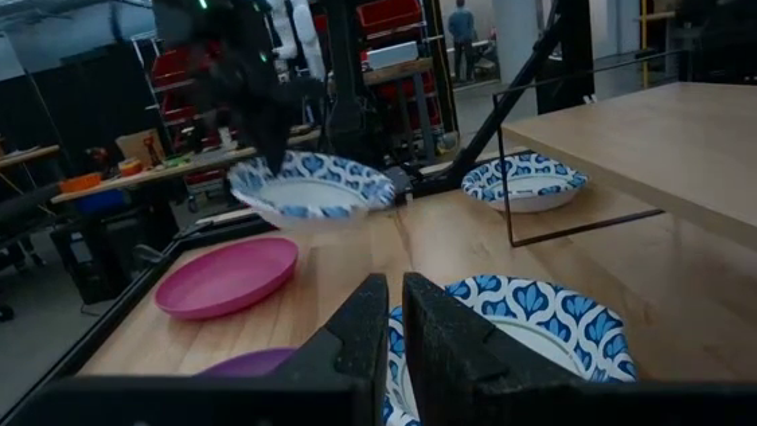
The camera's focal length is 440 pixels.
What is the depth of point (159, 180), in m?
3.058
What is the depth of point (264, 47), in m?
0.502
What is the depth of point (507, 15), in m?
3.755
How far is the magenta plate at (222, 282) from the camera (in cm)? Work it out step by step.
Real size ≈ 18.6 cm
Edges: (156, 303), (296, 257)
Size in the image = √((296 - 156)² + (303 - 257)²) = 147 px
Depth = focal length × real size / size in the image = 440 × 18.6 / 147 = 55.7 cm
